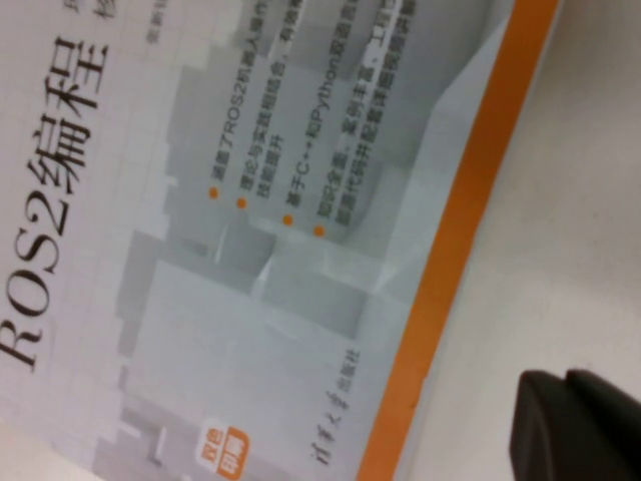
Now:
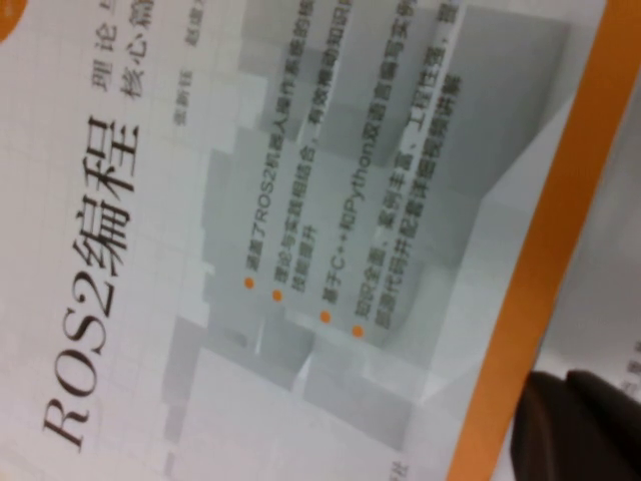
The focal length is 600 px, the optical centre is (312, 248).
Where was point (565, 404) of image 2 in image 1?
on the gripper
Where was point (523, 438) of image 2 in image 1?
on the gripper
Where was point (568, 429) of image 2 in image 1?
on the gripper
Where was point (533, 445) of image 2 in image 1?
on the gripper
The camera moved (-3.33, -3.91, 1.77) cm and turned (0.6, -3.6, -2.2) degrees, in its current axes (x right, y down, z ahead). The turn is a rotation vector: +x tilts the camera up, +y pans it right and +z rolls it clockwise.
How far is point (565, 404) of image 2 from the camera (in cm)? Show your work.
Same point in image 1: it moves with the camera, so can't triangulate
Depth by eye: about 9.8 cm
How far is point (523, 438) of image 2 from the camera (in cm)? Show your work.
Same point in image 1: it moves with the camera, so can't triangulate
Depth by eye: about 11.1 cm
